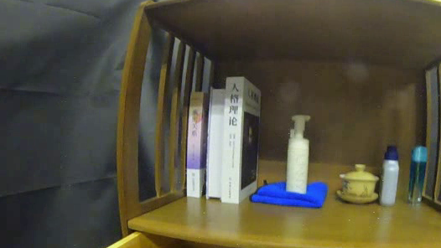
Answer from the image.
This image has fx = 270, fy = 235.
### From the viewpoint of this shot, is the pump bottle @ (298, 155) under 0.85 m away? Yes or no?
Yes.

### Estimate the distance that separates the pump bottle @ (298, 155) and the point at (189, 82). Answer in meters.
0.286 m.

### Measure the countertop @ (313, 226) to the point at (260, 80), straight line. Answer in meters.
0.456 m.

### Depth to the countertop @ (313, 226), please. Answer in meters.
0.355 m.

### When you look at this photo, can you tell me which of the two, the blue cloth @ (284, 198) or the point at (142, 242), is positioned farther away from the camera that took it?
The blue cloth @ (284, 198).

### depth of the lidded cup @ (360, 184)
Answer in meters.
0.479 m.

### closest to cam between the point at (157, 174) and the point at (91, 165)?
The point at (157, 174).

